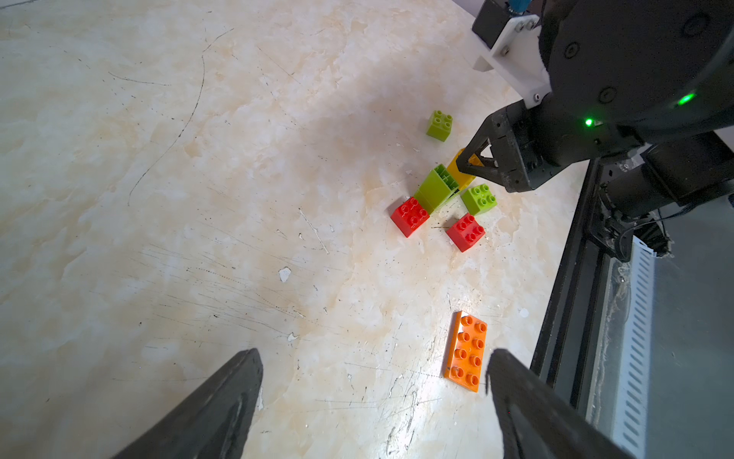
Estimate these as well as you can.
Question: From the jaws, how far left or right is the narrow lime-green brick at column 478, row 198? A rough figure will do. Spell it out.
Answer: Right by fourteen centimetres

Question: To get my fingers lined up with the lime green brick at column 439, row 187, which way and how far do I move sideways? A rough figure will do. Spell it out.
Answer: Right by eight centimetres

Question: tcp to the lime green brick at column 439, row 187 along the approach axis, how far
A rough figure will do. Spell it out.
Answer: Twenty centimetres

